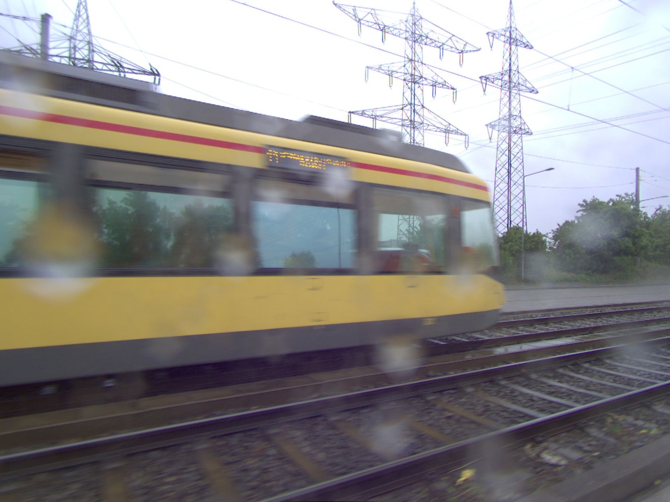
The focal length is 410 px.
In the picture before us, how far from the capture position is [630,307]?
46.7 feet

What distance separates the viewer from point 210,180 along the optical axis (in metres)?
7.03

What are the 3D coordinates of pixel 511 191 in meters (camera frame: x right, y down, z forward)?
(3.36, -1.09, 7.88)

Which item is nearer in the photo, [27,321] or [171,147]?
[27,321]

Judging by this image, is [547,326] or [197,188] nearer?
[197,188]

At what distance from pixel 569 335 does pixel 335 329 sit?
17.8ft

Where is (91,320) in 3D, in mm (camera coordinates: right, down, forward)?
(-2452, 670, 4136)

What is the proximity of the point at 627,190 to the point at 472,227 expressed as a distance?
5008 cm

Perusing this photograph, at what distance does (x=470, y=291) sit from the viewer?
6989 mm

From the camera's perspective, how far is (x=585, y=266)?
39832mm

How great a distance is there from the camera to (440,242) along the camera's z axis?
6650 millimetres

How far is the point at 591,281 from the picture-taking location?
109 ft

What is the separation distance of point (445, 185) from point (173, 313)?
4.56 m

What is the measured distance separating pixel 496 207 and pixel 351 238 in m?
3.29

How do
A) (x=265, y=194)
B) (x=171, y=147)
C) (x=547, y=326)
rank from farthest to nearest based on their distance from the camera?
(x=547, y=326), (x=265, y=194), (x=171, y=147)

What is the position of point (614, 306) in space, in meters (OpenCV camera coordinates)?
(9.94, 1.89, 14.66)

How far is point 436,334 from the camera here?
6555 millimetres

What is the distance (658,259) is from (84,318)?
211 ft

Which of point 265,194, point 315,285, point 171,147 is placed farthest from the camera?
point 265,194

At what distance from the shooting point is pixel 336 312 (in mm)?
5622

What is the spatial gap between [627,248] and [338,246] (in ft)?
144

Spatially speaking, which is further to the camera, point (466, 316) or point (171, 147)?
point (466, 316)

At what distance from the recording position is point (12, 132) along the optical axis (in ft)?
12.7
